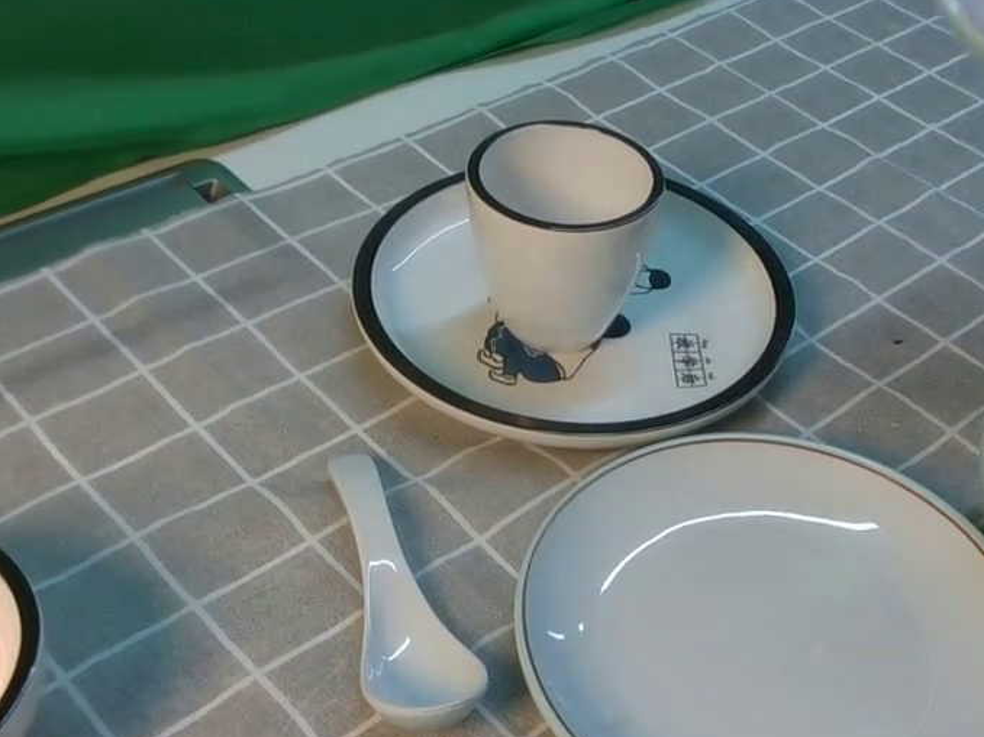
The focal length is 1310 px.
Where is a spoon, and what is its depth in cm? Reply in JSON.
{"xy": [422, 669], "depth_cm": 43.5}
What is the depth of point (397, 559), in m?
0.468
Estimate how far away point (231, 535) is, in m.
0.478
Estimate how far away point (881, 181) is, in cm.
68.1
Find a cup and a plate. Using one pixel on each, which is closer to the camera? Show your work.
Cup: pixel (563, 181), depth ≈ 53.1 cm
Plate: pixel (776, 623), depth ≈ 46.8 cm
Comparison: 46.8 < 53.1
Closer to the camera: plate
